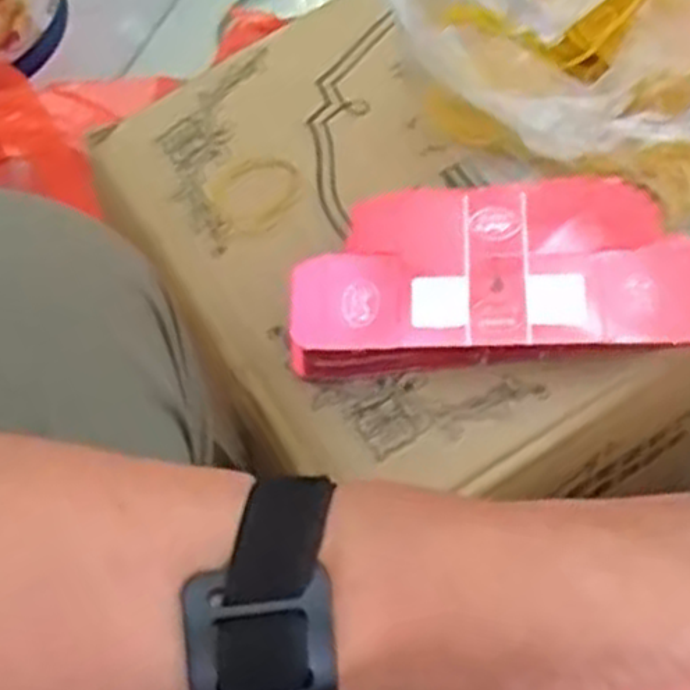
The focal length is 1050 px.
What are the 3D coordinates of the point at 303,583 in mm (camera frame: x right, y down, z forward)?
(-10, 58, 263)

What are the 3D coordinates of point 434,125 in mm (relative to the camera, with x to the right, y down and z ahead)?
(47, -114, 543)

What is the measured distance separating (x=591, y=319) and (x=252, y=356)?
6.43 inches

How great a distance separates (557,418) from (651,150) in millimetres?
128

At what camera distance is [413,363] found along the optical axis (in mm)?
477

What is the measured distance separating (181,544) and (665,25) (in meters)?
0.36

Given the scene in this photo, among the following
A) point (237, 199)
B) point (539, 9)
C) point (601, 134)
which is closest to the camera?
point (539, 9)

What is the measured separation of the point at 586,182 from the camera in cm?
50.0

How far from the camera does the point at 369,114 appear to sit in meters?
0.56

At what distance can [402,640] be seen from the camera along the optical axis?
26.3 cm

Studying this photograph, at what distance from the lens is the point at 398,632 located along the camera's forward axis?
0.859 feet

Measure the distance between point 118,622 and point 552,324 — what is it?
0.853ft

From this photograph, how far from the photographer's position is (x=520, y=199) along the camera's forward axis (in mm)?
491

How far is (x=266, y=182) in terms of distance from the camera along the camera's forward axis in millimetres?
542

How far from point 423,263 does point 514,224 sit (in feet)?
0.15

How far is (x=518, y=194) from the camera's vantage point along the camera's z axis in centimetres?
49.3

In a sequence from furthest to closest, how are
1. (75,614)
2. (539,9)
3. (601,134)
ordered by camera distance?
(601,134) > (539,9) > (75,614)

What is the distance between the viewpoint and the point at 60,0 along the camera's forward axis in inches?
31.51

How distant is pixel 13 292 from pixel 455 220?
0.668ft

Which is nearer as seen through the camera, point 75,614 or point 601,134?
point 75,614

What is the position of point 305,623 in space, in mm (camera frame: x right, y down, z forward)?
(-10, 67, 260)

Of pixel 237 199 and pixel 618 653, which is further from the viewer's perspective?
pixel 237 199
